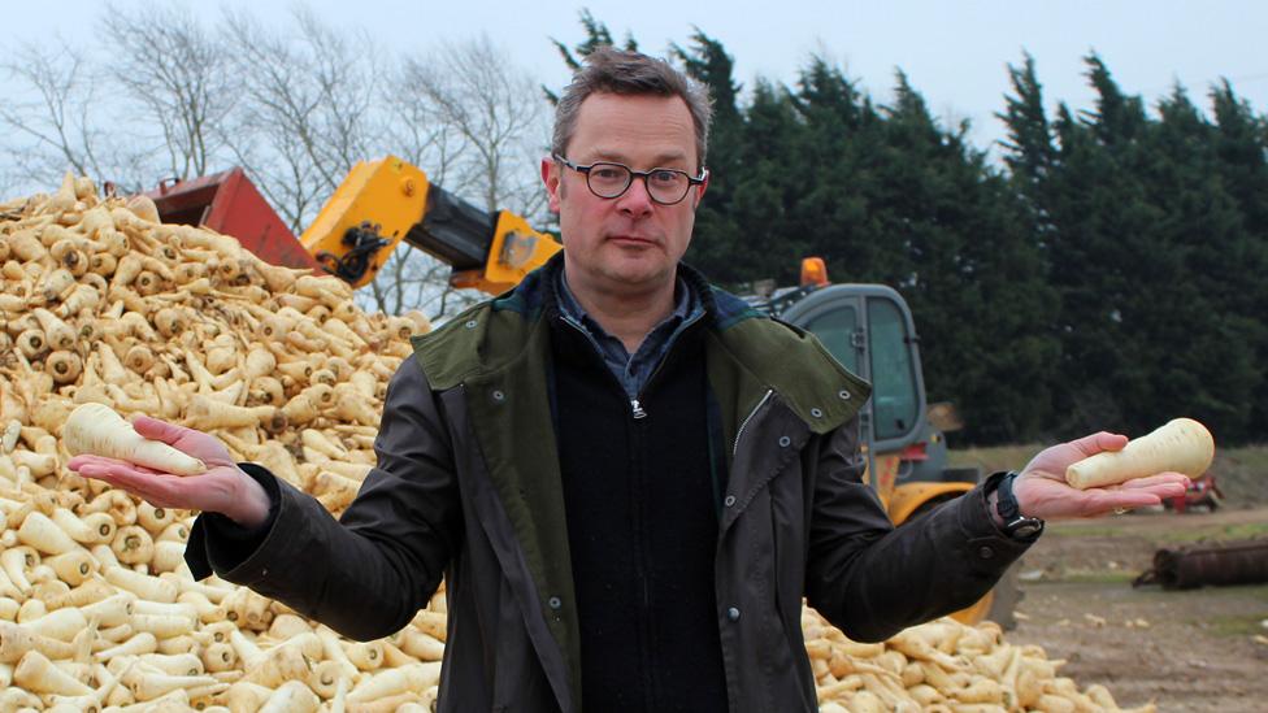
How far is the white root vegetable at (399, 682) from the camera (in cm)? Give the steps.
Edge pixels: (347, 694), (439, 674)
True size ≈ 30.4 cm
Size in the image = sqrt((439 - 347)^2 + (694 - 674)^2) = 94 px
Focal length ≈ 1310 px
Depth = focal length * true size / size in the image = 1310 * 30.4 / 94 = 423.7 cm
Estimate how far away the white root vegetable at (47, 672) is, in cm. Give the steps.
Edge pixels: (25, 653), (87, 694)
True size ≈ 21.8 cm
Size in the image = sqrt((87 - 25)^2 + (694 - 653)^2) = 74 px
Depth = focal length * true size / size in the image = 1310 * 21.8 / 74 = 385.9 cm
